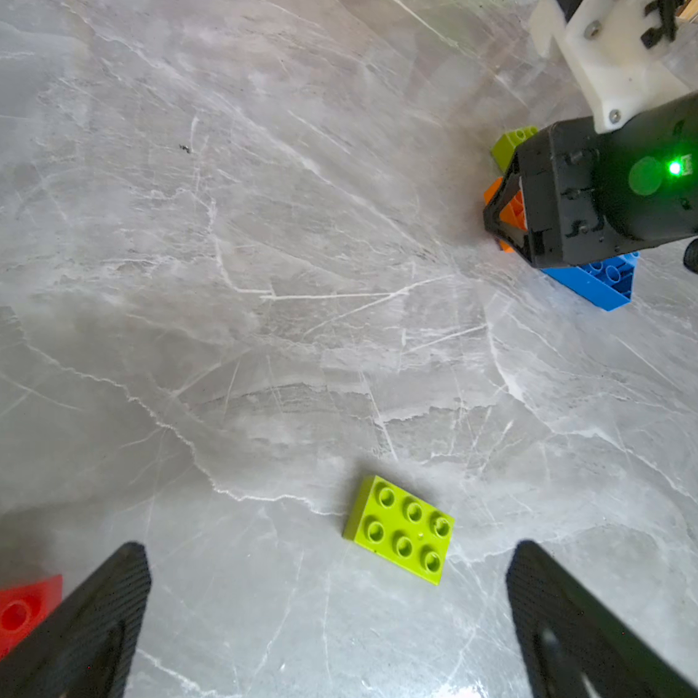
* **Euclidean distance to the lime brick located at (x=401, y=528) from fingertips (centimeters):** 12.5
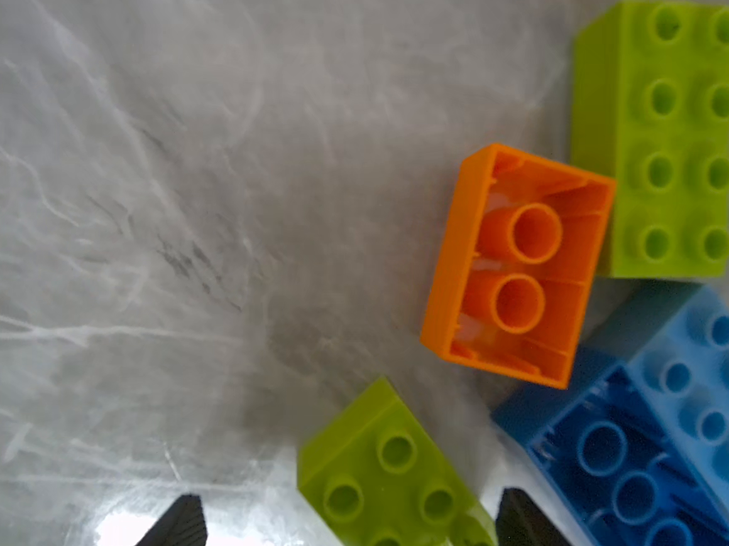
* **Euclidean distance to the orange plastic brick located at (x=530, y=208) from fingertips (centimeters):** 8.0
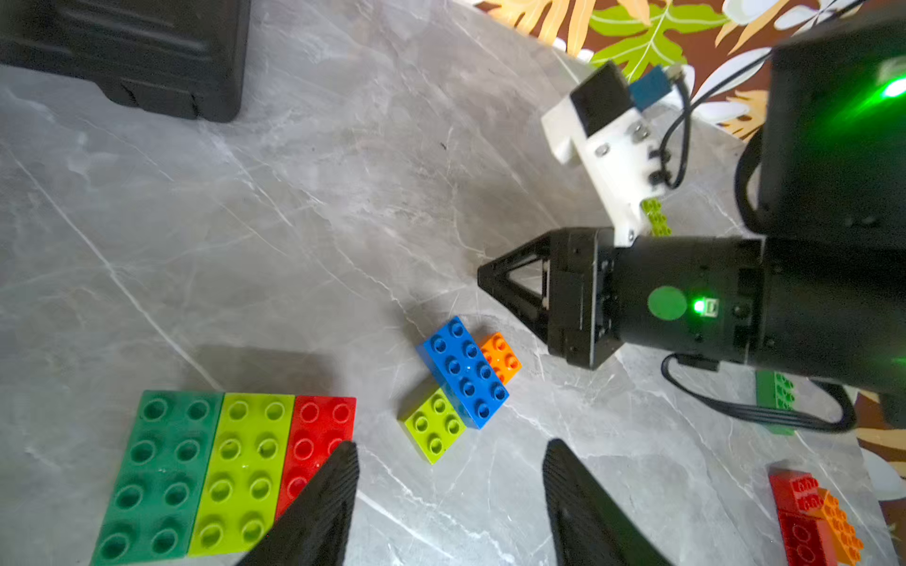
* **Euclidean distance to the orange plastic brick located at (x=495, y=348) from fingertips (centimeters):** 14.9
